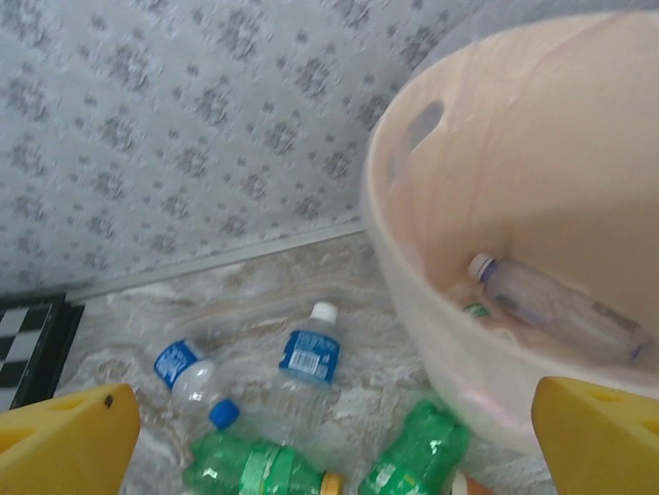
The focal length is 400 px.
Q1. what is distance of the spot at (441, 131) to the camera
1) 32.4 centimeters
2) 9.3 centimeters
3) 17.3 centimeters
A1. 1)

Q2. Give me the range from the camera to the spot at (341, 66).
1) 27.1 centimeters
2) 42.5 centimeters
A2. 2)

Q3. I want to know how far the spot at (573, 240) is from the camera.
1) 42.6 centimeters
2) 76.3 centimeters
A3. 1)

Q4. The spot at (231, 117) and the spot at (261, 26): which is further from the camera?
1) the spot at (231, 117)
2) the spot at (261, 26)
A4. 1)

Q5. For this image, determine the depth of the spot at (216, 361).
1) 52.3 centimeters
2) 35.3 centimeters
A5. 1)

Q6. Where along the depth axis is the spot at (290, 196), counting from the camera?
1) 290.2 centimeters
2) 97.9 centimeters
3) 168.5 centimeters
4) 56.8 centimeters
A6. 4)

